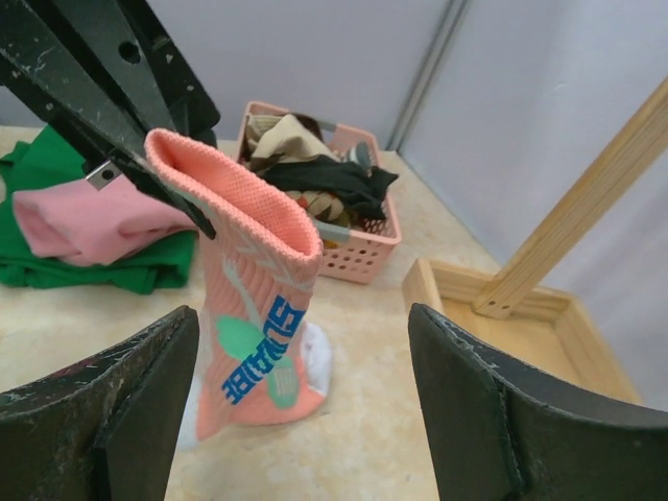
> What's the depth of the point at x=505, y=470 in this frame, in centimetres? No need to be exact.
8 cm.
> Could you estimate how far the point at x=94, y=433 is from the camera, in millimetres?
Looks like 76 mm.
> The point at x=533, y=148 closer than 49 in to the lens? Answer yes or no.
Yes.
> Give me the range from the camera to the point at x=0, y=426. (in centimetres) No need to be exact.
Maybe 5 cm.
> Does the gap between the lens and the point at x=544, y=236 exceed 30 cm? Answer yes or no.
Yes.
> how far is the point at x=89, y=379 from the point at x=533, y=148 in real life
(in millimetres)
Just about 732 mm.
